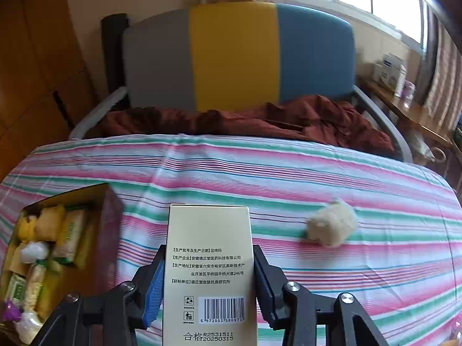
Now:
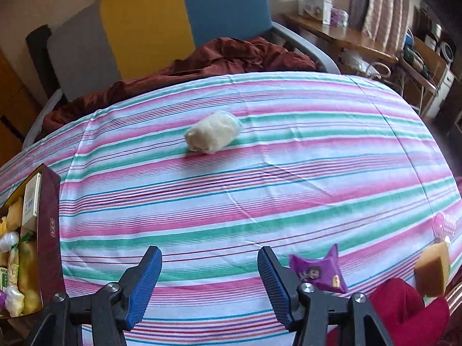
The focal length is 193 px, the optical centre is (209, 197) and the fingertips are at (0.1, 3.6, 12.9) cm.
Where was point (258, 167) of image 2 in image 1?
[360, 269]
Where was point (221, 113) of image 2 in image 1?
[344, 204]
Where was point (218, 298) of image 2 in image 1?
out of view
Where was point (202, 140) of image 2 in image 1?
[328, 235]
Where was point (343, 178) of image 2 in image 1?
[411, 285]
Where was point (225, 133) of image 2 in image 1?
[347, 231]
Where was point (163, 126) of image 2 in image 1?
[274, 193]
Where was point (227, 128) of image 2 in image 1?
[350, 226]
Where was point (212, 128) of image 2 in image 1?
[341, 224]
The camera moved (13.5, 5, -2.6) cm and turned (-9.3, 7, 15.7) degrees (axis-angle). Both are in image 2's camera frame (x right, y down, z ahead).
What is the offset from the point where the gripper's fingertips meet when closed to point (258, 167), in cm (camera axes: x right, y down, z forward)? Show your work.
In image 1: (360, 269)
Lens distortion: too large to triangulate
Estimated depth ≈ 25.5 cm
Right of the camera ≈ 6.7 cm
Down from the camera ≈ -4.2 cm
Offset = (right, down, depth) − fingertips = (6.7, -4.2, 25.5) − (0.1, 3.6, 12.9) = (6.6, -7.8, 12.6) cm
Would the fingertips close on that exact spot? no
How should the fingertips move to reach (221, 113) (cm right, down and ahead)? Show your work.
In image 1: (344, 204)
Lens distortion: too large to triangulate
Estimated depth ≈ 25.9 cm
Right of the camera ≈ 1.8 cm
Down from the camera ≈ -12.2 cm
Offset = (right, down, depth) − fingertips = (1.8, -12.2, 25.9) − (0.1, 3.6, 12.9) = (1.7, -15.8, 13.0) cm
Would the fingertips close on that exact spot? no
